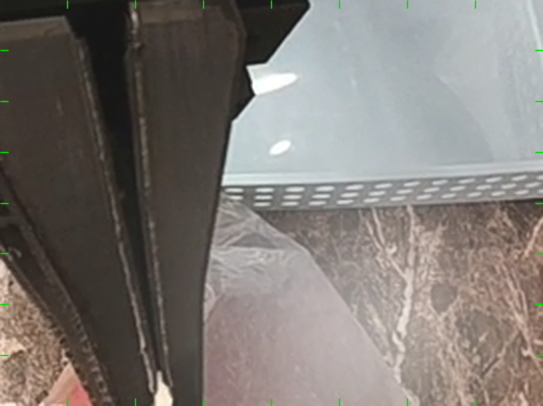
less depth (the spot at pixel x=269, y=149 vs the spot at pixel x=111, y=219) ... The spot at pixel x=111, y=219
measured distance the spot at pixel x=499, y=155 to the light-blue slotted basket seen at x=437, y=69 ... 2.6 inches
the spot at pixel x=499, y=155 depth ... 15.9 inches
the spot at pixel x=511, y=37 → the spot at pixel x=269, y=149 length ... 7.1 inches
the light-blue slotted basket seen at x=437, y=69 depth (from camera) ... 16.4 inches
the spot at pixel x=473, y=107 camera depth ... 16.2 inches
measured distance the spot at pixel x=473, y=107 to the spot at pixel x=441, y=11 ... 2.7 inches
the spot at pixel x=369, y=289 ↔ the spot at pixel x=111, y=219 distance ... 11.6 inches
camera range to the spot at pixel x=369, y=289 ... 14.9 inches
